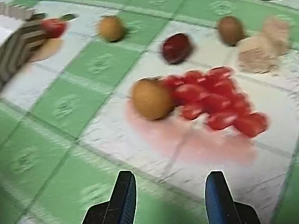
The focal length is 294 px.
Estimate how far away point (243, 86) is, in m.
0.20
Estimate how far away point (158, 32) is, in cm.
25.6
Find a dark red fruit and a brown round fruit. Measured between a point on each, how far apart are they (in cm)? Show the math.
Dark red fruit: pixel (176, 48), depth ≈ 21.6 cm
Brown round fruit: pixel (152, 98), depth ≈ 18.4 cm
Difference across the image ≈ 4.2 cm
Depth difference = 21.6 - 18.4 = 3.2 cm
Distance = √(difference across the image² + depth difference²) = √(4.2² + 3.2²) = 5.3 cm
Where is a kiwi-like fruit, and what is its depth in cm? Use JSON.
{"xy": [230, 30], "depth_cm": 22.0}
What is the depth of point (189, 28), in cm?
25.4
